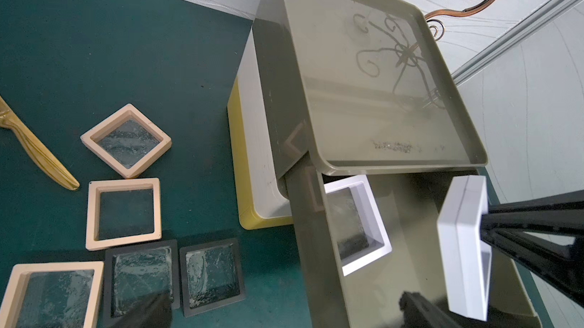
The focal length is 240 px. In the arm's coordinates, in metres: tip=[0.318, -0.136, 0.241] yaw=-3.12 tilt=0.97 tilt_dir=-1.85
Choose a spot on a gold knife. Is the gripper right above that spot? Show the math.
Gold knife: at (51, 164)
Spot straight below the gripper: (211, 298)
Offset right in the picture ≈ -0.187 m
Offset up in the picture ≈ 0.126 m
Picture right, in the arm's axes = (cos(yaw), sin(yaw)) = (cos(-3.12), sin(-3.12)) = (-1.000, -0.022)
Picture up, in the arm's axes = (-sin(yaw), cos(yaw)) = (0.022, -1.000)
Move = offset right · picture right + offset up · picture up = -0.187 · (-1.000, -0.022) + 0.126 · (0.022, -1.000) = (0.190, -0.122) m
Goal = tip + move = (0.318, -0.136) + (0.190, -0.122) = (0.508, -0.258) m
Length of the move = √(0.190² + (-0.122)²) = 0.226 m
Lined up (within 0.02 m)? 0.226 ≥ 0.02, so no
